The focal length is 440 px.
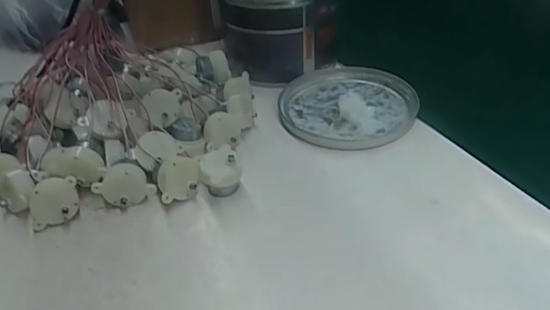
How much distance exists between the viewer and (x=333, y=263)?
0.30 metres

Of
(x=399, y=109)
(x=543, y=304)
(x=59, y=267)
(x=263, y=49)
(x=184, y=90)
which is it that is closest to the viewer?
(x=543, y=304)

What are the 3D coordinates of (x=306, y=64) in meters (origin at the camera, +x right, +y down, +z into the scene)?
(0.034, -0.097, 0.476)

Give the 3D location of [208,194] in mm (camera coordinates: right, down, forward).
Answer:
(-51, 30, 338)

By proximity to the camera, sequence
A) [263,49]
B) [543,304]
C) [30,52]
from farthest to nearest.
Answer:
[30,52]
[263,49]
[543,304]

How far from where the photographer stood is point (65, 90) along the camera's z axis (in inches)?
14.94

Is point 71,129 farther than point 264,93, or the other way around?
point 264,93

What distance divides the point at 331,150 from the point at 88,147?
0.643 ft

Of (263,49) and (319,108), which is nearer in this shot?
(319,108)

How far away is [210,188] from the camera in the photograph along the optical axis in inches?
13.16

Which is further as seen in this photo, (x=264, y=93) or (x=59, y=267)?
(x=264, y=93)

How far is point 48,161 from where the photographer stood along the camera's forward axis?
1.131ft

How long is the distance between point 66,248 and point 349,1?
318 millimetres

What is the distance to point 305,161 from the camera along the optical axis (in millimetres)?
369

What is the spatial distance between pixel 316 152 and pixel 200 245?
0.13 meters

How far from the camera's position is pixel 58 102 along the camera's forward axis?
0.38m

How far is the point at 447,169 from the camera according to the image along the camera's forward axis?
0.35 meters

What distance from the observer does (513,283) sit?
0.873 ft

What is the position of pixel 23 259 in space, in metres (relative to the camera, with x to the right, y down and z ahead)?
(-0.174, 0.072, 0.307)

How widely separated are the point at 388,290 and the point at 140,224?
0.18 m

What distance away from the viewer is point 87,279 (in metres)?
0.29

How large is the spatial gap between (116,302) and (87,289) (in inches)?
0.85

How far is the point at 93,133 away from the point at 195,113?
8.3 centimetres
